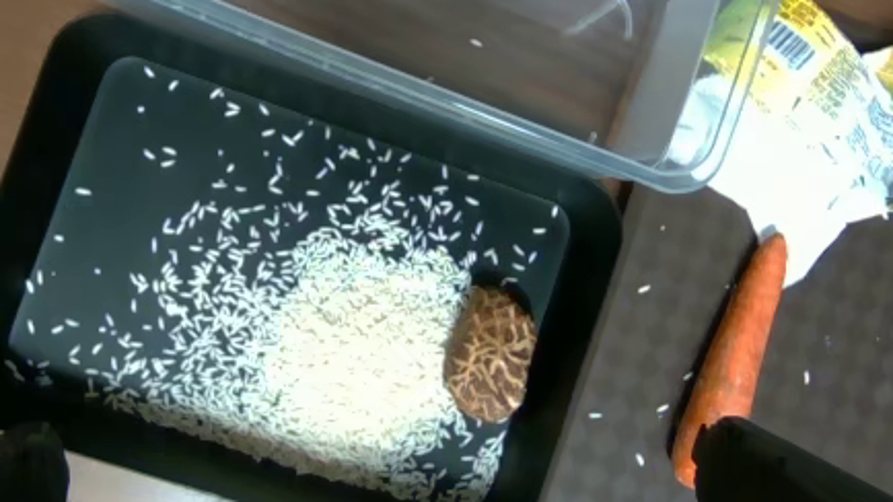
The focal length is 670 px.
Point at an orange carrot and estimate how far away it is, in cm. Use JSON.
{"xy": [733, 363], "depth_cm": 33.3}
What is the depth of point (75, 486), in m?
0.32
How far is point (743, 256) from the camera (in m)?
0.35
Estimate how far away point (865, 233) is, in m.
0.36
